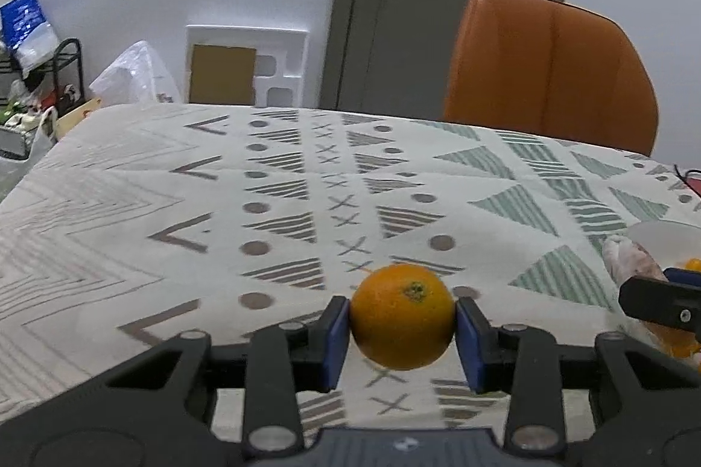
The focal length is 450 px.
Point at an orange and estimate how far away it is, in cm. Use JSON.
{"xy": [401, 311], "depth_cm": 13.6}
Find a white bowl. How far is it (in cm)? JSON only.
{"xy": [672, 243], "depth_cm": 33.0}
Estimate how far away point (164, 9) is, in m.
1.38
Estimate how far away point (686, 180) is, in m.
0.56
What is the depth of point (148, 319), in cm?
20.3
